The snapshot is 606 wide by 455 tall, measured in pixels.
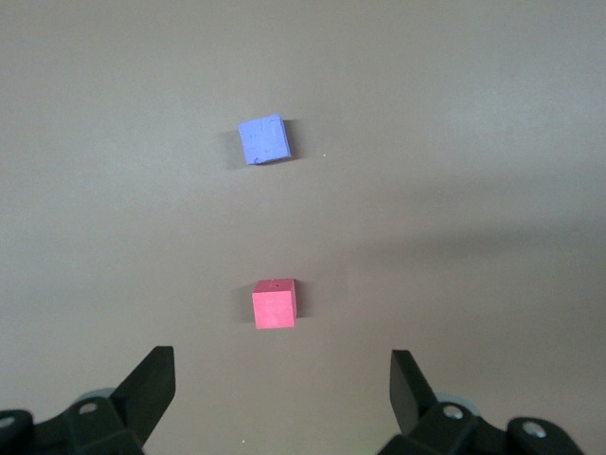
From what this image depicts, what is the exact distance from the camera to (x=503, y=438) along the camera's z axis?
3.98 inches

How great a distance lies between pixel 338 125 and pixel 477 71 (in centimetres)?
22.1

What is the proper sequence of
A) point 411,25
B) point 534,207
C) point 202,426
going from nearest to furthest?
point 411,25 < point 534,207 < point 202,426

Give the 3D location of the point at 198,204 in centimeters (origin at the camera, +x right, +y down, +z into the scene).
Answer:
(-17.4, -4.4, 59.2)

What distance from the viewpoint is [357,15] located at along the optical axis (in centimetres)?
53.6

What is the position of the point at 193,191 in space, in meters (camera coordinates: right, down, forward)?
(-0.180, -0.065, 0.588)

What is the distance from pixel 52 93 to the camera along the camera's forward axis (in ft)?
1.864

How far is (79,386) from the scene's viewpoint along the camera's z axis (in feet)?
2.151

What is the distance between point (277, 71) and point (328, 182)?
0.184 m

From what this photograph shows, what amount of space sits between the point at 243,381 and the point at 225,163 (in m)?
0.377

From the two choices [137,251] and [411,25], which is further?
[137,251]

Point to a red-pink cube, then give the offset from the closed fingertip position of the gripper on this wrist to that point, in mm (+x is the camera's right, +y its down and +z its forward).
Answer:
[275,304], offset (-37, 49, 394)

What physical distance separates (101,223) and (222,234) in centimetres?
20.2

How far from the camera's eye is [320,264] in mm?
603

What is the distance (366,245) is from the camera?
59.5cm

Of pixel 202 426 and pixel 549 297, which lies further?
pixel 202 426

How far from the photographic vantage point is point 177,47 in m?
0.551

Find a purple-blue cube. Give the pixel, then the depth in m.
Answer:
[263,141], 0.517 m

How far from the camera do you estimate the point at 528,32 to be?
53.2cm
